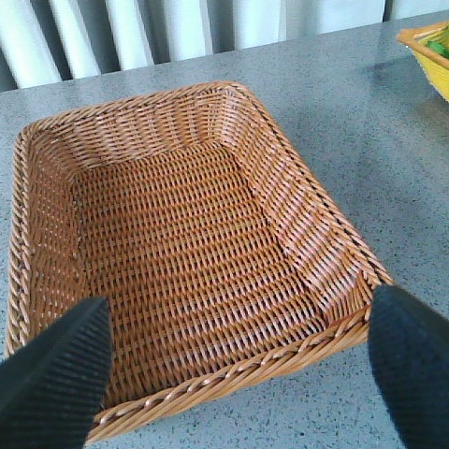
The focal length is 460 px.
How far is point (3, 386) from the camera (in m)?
0.070
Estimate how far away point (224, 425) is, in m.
0.304
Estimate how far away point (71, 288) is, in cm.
35.9
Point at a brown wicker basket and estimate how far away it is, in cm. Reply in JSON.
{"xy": [170, 205], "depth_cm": 44.4}
